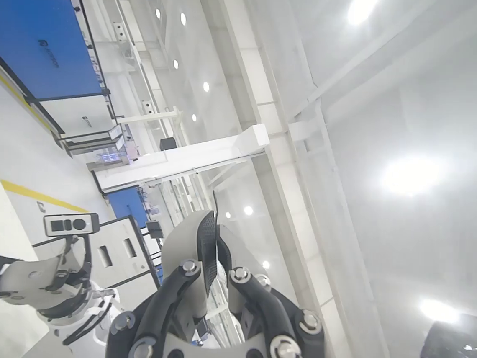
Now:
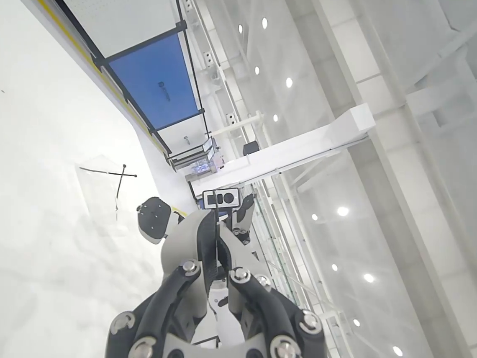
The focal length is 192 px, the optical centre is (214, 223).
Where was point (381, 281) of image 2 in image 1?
[273, 266]
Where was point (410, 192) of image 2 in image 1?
[290, 199]
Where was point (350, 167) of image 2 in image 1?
[252, 174]
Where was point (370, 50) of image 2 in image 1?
[270, 76]
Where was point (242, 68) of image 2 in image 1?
[160, 56]
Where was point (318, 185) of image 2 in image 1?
[228, 187]
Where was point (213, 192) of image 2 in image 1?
[68, 217]
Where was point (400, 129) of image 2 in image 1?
[286, 148]
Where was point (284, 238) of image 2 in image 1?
hidden
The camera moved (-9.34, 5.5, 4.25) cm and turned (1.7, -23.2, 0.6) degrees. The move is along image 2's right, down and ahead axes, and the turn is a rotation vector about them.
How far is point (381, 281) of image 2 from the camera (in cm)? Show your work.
In image 1: (273, 266)
Lens distortion: small
Corrected for the turn = (273, 266) rotated by (-1.7, 23.2, -0.6) degrees = (378, 283)
Shift in x = 378 − 381 = -3 px, too small to triangulate
Estimated depth ≈ 302.3 cm
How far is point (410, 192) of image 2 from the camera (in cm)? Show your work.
In image 1: (290, 199)
Lens distortion: too large to triangulate
Estimated depth ≈ 216.4 cm
